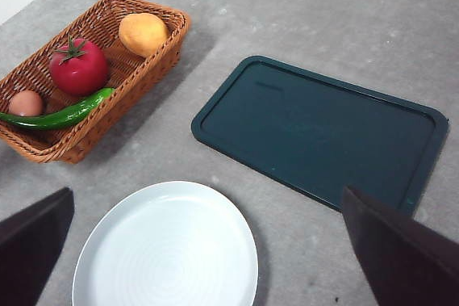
Operator: Which way, right or left, is the correct direction to pan the camera to centre the tomato at pixel <77, 64>? Answer in JSON.
Robot: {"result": "left"}
Operator: If the camera pans left, does the tomato at pixel <77, 64> leave the frame later or earlier than whatever is at the centre right now? Answer in JSON.
Robot: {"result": "later"}
